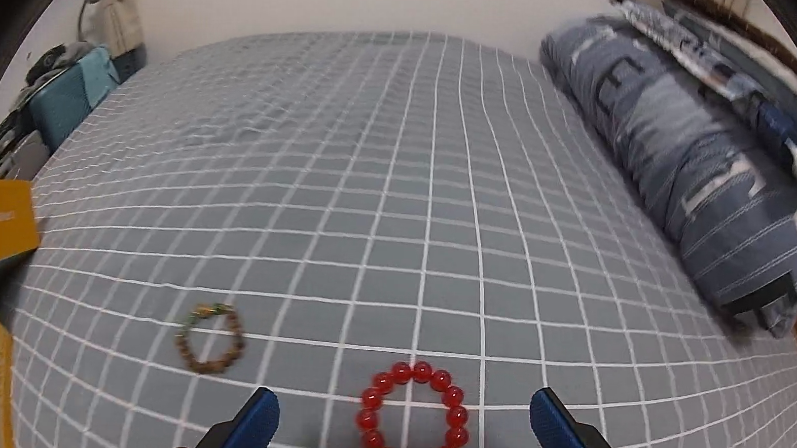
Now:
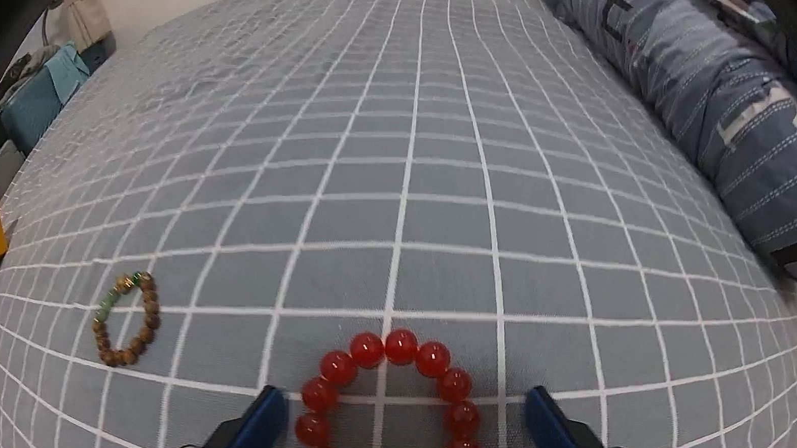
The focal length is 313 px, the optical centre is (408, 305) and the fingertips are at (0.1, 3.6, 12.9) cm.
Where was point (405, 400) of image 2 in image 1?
[423, 404]
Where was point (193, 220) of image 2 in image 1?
[264, 268]
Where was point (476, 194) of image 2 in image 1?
[473, 273]
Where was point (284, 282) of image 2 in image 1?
[344, 326]
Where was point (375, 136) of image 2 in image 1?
[401, 217]
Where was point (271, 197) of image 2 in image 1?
[328, 262]
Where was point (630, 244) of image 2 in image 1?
[581, 308]
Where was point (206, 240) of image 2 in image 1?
[280, 288]
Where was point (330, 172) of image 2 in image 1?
[370, 246]
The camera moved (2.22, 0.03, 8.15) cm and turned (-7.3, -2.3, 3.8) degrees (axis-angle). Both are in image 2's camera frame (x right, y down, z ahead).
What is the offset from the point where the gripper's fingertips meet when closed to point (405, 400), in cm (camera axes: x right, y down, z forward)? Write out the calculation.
In image 1: (423, 404)
Lens distortion: small
With the camera's turn undone = (423, 404) rotated by (7.3, 2.3, -3.8) degrees = (440, 360)
Parallax in y = 360 − 400 = -40 px
Pixels from centre = 360 − 305 = 55 px
Depth = (focal length × move down − pixels from centre × move ahead) ÷ parallax = (313 × 0.03 − 55 × 8.15) ÷ (-40) = (9.39 − 448.25) ÷ (-40) = -438.86 ÷ (-40) = 11.0 cm
Right of the camera ≈ -0.1 cm
Down from the camera ≈ 3.5 cm
Offset = (right, down, depth) − fingertips = (-0.1, 3.5, 11.0) − (0.1, 3.6, 12.9) = (-0.2, -0.1, -1.9) cm
Would closing now pinch that exact spot? yes
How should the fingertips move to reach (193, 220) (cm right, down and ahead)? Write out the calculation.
In image 1: (264, 268)
Lens distortion: too large to triangulate
Depth ≈ 15.6 cm
Right of the camera ≈ -13.4 cm
Down from the camera ≈ -5.3 cm
Offset = (right, down, depth) − fingertips = (-13.4, -5.3, 15.6) − (0.1, 3.6, 12.9) = (-13.5, -8.9, 2.7) cm
Would closing now pinch that exact spot? no
